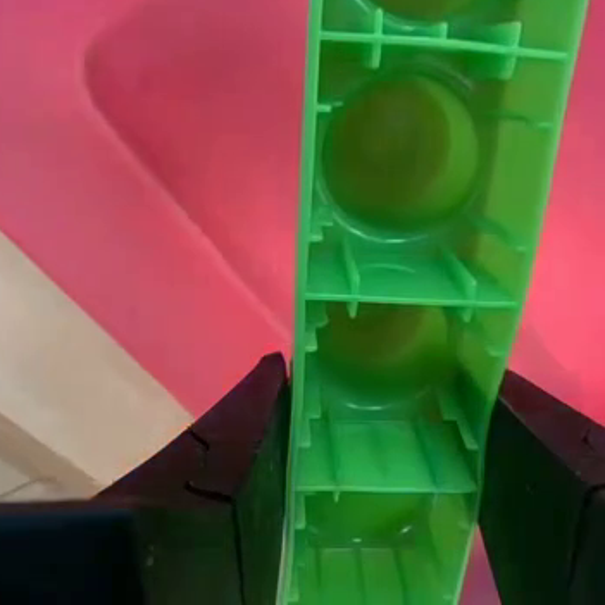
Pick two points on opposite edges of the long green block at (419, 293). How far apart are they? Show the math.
Physical size ≈ 3.3 cm
Opposite edges: (295, 285), (524, 301)
Size in the image = sqrt((524 - 295)^2 + (301 - 285)^2) = 230 px
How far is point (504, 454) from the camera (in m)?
0.08
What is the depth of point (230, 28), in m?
0.16
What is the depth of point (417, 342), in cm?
9.8
